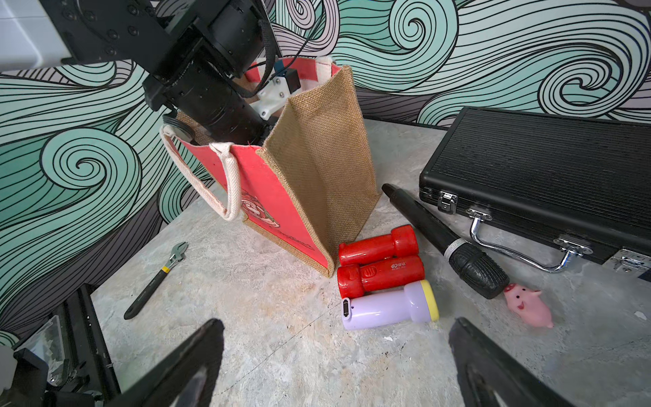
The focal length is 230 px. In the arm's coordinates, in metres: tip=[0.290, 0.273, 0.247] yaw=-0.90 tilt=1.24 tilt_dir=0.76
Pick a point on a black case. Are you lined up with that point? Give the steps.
Black case: at (557, 174)
Spot straight below the gripper: (385, 399)
Error right in the picture ≈ 0.272 m
Error up in the picture ≈ 0.212 m
Picture right, in the arm's axes = (cos(yaw), sin(yaw)) = (cos(-0.90), sin(-0.90)) = (0.622, -0.783)
Picture up, in the arm's axes = (-sin(yaw), cos(yaw)) = (0.783, 0.622)
Move = error right * picture right + error up * picture up = 0.272 * (0.622, -0.783) + 0.212 * (0.783, 0.622) = (0.335, -0.081) m
Goal = tip + move = (0.290, 0.273) + (0.335, -0.081) = (0.625, 0.192) m
Length of the move = sqrt(0.335^2 + (-0.081)^2) = 0.345 m
Lined up (within 0.02 m)? 0.345 >= 0.02, so no
